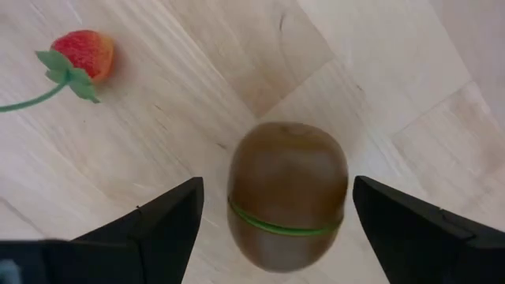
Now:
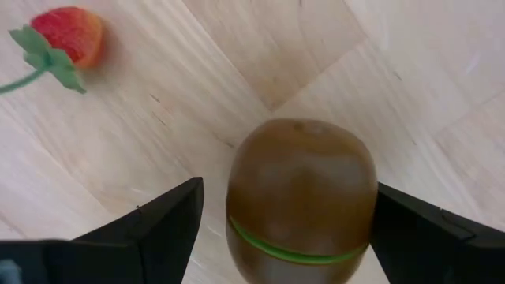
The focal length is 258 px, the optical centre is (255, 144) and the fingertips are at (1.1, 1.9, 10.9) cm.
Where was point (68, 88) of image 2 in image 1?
[82, 98]
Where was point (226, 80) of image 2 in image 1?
[219, 92]
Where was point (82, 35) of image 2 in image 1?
[98, 56]
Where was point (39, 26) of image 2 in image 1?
[63, 48]
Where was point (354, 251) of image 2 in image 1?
[331, 224]
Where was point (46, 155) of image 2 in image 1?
[59, 156]
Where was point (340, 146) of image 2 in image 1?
[319, 144]
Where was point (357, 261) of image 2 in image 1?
[334, 233]
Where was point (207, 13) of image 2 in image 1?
[204, 37]
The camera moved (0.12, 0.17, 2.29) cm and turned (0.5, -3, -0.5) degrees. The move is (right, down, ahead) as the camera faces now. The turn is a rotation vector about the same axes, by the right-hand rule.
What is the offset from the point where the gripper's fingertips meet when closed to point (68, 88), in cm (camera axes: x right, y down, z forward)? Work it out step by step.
Match in image 1: (82, 98)
Lens distortion: small
With the camera's turn undone = (82, 98) rotated by (-0.5, 3, 0.5) degrees = (102, 100)
Shift in x = 102 − 68 = 34 px
Pixels from centre = 102 − 255 = -153 px
Depth = (focal length × move right − pixels from centre × move ahead) / shift = (258 × 0.12 − (-153) × 2.29) / 34 = (30.96 − (-350.37)) / 34 = 381.33 / 34 = 11.2 cm
Right of the camera = (x − centre x) × depth / focal length = (68 − 255) × 11.2 / 258 = -8.1 cm
Down from the camera = (y − centre y) × depth / focal length = (88 − 144) × 11.2 / 258 = -2.4 cm
From the fingertips = (right, down, depth) − fingertips = (-8.1, -2.4, 11.2) − (1.1, 1.9, 10.9) = (-9.2, -4.3, 0.3) cm
Is that point where the fingertips would close? no
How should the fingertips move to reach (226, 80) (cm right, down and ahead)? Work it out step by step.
Match in image 1: (219, 92)
Lens distortion: small
With the camera's turn undone = (219, 92) rotated by (-0.5, 3, 0.5) degrees = (233, 94)
Shift in y = 94 − 80 = 14 px
Pixels from centre = 94 − 144 = -50 px
Depth = (focal length × move down − pixels from centre × move ahead) / shift = (258 × 0.17 − (-50) × 2.29) / 14 = (43.86 − (-114.5)) / 14 = 158.36 / 14 = 11.3 cm
Right of the camera = (x − centre x) × depth / focal length = (226 − 255) × 11.3 / 258 = -1.3 cm
Down from the camera = (y − centre y) × depth / focal length = (80 − 144) × 11.3 / 258 = -2.8 cm
From the fingertips = (right, down, depth) − fingertips = (-1.3, -2.8, 11.3) − (1.1, 1.9, 10.9) = (-2.4, -4.7, 0.4) cm
Is that point where the fingertips would close? no
